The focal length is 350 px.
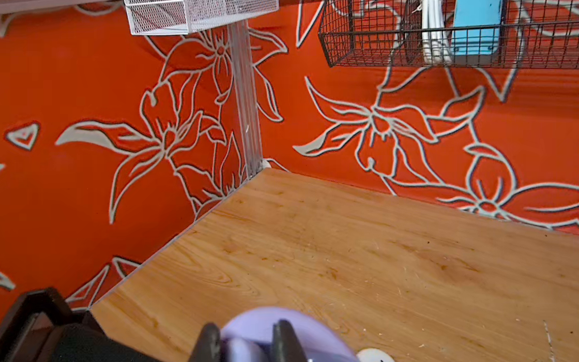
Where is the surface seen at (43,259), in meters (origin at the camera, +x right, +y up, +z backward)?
(-0.375, -0.111, -0.501)

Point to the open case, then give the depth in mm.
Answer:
(326, 359), 110 mm

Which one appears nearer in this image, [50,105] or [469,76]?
[50,105]

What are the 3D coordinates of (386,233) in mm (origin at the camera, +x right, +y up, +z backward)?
(161, -80, -639)

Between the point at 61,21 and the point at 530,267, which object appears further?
the point at 530,267

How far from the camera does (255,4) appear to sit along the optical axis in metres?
0.591

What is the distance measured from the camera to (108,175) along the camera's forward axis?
57.0 centimetres

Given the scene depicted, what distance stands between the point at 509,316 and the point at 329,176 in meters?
0.425

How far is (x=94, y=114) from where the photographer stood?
0.527 meters

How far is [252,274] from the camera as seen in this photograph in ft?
1.872

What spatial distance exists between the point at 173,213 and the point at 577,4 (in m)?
0.731

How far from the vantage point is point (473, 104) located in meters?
0.625

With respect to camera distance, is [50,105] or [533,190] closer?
[50,105]

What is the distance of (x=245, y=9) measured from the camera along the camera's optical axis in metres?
0.572

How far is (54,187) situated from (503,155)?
0.732m

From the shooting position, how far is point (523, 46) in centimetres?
54.4

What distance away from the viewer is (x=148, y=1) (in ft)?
1.607

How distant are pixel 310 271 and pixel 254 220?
171mm
